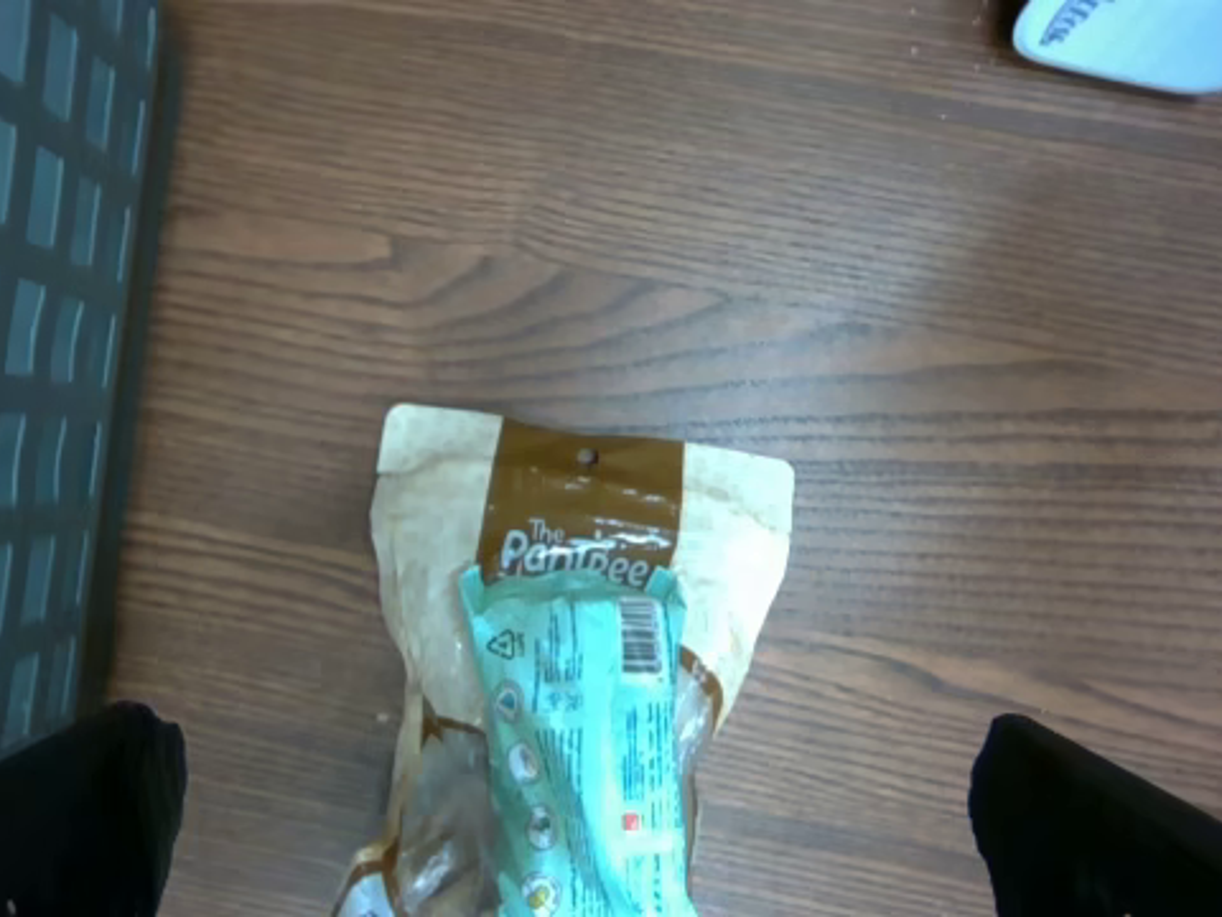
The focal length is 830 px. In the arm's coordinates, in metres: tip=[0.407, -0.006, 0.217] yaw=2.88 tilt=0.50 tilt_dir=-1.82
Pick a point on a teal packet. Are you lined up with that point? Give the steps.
Teal packet: at (574, 632)
Where the gripper would land: (568, 584)
Error right in the picture ~ 0.002 m
Error up in the picture ~ -0.015 m
Picture right, in the arm's axes = (cos(yaw), sin(yaw)) = (cos(2.88), sin(2.88)) = (-0.966, 0.259)
Picture up, in the arm's axes = (-sin(yaw), cos(yaw)) = (-0.259, -0.966)
Move = error right * picture right + error up * picture up = 0.002 * (-0.966, 0.259) + (-0.015) * (-0.259, -0.966) = (0.002, 0.015) m
New position = tip + move = (0.407, -0.006) + (0.002, 0.015) = (0.409, 0.009) m
Distance to move = sqrt(0.002**2 + 0.015**2) = 0.015 m
Lined up (within 0.02 m)? 0.015 < 0.02, so yes
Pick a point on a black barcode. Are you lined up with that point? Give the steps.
Black barcode: at (642, 610)
Where the gripper would land: (568, 584)
Error right in the picture ~ 0.024 m
Error up in the picture ~ -0.009 m
Picture right, in the arm's axes = (cos(yaw), sin(yaw)) = (cos(2.88), sin(2.88)) = (-0.966, 0.259)
Picture up, in the arm's axes = (-sin(yaw), cos(yaw)) = (-0.259, -0.966)
Move = error right * picture right + error up * picture up = 0.024 * (-0.966, 0.259) + (-0.009) * (-0.259, -0.966) = (-0.021, 0.015) m
New position = tip + move = (0.407, -0.006) + (-0.021, 0.015) = (0.386, 0.009) m
Distance to move = sqrt((-0.021)**2 + 0.015**2) = 0.026 m
Lined up (within 0.02 m)? 0.026 >= 0.02, so no
